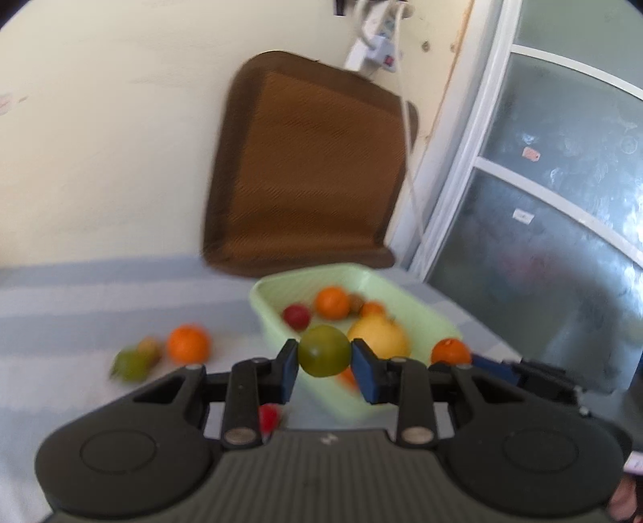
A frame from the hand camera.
How much farther into the scene does pixel (485, 153) lie than pixel (230, 68)? Give it in centimetres. Tell me briefly.
Roughly 20.4 centimetres farther from the camera.
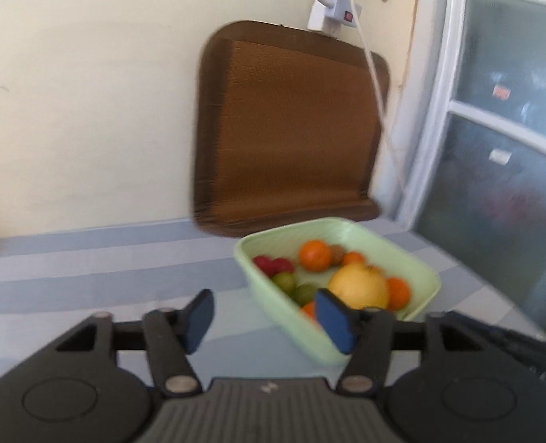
How much farther into the scene does pixel (441, 269) lie than pixel (354, 420)? Give it in centimetres. Tell me briefly.
Roughly 35.7 centimetres farther from the camera.
